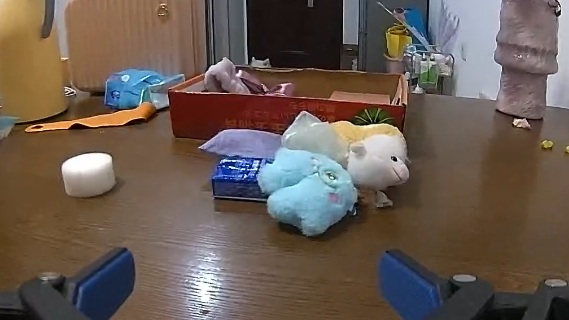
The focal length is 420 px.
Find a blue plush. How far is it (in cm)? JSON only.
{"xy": [312, 192], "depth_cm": 36.3}
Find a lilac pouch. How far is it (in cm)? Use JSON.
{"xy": [249, 143], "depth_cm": 48.4}
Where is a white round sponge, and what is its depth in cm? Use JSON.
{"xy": [89, 174], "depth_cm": 42.8}
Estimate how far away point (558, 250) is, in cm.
30.7
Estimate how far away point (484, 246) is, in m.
0.326
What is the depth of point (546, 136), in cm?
60.1
